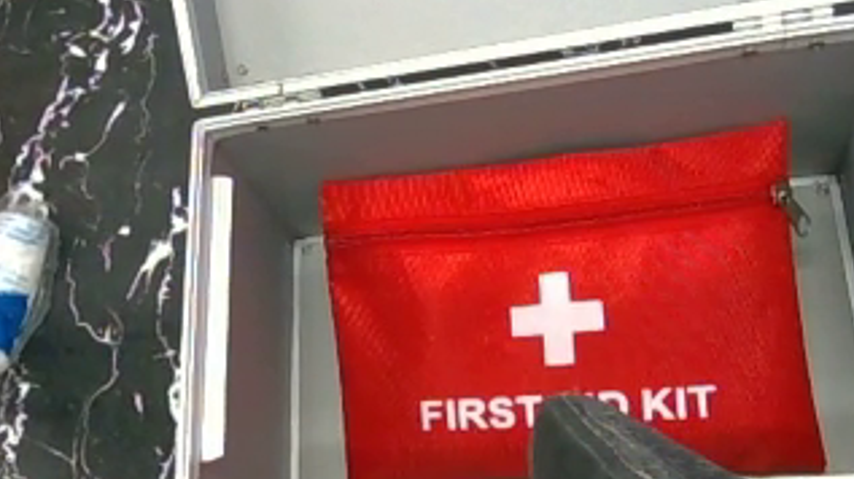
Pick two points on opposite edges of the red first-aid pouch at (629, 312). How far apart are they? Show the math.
Physical size ≈ 18.0 cm
Opposite edges: (337, 340), (795, 297)
Apparent size = √((795 - 337)² + (340 - 297)²) = 460 px
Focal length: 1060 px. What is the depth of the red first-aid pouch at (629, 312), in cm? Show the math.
Distance = focal length × physical size / apparent size = 1060 × 18.0 / 460 = 41.5 cm
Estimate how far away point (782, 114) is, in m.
0.402
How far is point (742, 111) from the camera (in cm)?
40.1
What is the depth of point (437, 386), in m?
0.436
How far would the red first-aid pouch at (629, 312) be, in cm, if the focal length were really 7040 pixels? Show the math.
Distance = focal length × physical size / apparent size = 7040 × 18.0 / 460 = 275.5 cm
